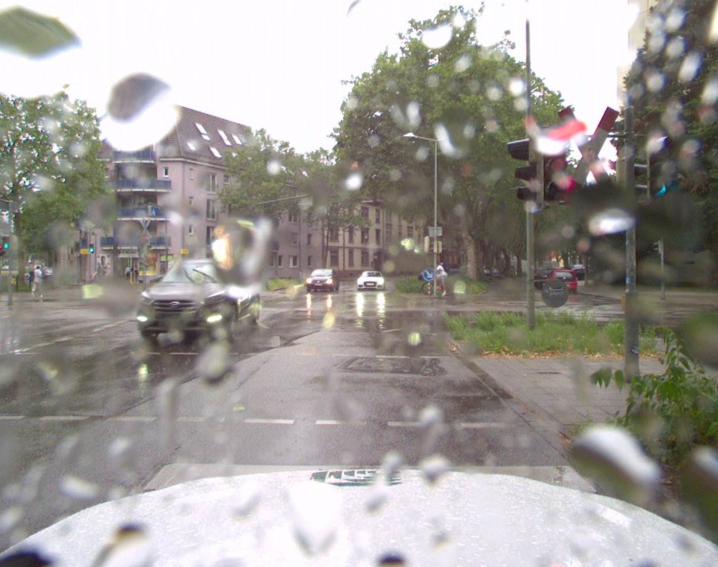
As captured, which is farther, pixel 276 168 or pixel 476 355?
pixel 276 168

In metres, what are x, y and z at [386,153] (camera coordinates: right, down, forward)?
(1.63, -8.01, 34.11)

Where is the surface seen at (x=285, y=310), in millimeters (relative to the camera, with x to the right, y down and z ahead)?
(-2416, 847, 17866)

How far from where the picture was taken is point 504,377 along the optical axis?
7336 millimetres

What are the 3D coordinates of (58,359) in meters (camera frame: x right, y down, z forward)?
(-4.87, 1.22, 8.82)

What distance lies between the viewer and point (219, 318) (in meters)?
10.9

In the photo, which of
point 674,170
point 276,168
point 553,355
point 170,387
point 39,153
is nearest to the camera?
point 674,170

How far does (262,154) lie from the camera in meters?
53.1

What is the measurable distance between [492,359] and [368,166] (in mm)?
32981

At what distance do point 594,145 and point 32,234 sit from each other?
205 ft

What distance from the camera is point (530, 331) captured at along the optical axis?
9882 mm

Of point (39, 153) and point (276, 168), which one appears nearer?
point (39, 153)

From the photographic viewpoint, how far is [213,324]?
10852 millimetres

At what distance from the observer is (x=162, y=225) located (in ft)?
174

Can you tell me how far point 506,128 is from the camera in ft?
23.6

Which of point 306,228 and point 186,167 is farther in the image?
point 306,228

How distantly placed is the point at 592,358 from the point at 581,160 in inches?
135

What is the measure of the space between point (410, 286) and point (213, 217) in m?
32.0

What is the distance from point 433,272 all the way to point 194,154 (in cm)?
3530

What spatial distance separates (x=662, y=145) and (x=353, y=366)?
500 cm

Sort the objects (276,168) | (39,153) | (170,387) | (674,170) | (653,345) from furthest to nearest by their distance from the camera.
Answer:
(276,168) → (39,153) → (170,387) → (653,345) → (674,170)

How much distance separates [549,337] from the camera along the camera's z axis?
10133 millimetres

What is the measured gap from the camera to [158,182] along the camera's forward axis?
52.2m
